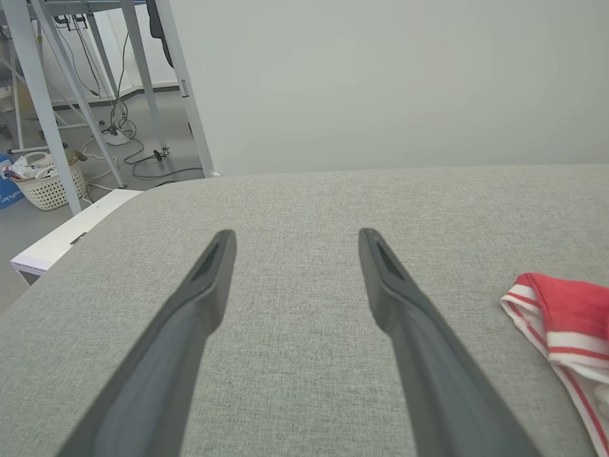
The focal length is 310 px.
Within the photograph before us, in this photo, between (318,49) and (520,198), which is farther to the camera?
(318,49)

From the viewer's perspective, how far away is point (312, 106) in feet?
1.985

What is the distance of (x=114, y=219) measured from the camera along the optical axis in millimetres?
400

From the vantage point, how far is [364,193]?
1.187 ft

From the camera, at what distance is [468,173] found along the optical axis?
39.6cm

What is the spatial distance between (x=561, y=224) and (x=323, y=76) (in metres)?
0.440

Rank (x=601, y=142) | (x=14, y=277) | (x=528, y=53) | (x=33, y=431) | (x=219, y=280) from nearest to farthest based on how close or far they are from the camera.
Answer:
(x=219, y=280) → (x=33, y=431) → (x=528, y=53) → (x=601, y=142) → (x=14, y=277)

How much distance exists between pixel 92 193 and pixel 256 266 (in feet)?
4.318

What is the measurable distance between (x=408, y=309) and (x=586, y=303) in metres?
0.184

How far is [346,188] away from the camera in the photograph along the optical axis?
379mm

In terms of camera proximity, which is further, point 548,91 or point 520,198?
point 548,91

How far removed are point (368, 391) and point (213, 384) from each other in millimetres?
97

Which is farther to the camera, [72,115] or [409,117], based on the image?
[72,115]

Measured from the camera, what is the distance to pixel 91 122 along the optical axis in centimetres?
112.8

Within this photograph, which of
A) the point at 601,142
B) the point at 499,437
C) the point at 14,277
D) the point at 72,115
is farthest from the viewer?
the point at 72,115

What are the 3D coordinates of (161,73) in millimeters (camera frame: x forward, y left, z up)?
(2415, 1172, 1272)

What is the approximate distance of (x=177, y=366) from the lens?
0.208ft

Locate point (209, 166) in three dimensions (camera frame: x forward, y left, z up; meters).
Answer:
(0.732, 0.230, 0.150)

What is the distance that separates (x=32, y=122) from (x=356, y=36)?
250.7cm

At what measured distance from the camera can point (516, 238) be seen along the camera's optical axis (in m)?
0.275

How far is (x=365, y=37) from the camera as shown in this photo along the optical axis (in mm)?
519

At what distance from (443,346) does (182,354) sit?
0.055m

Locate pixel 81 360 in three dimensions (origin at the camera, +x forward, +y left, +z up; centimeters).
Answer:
(21.9, 16.5, -9.8)
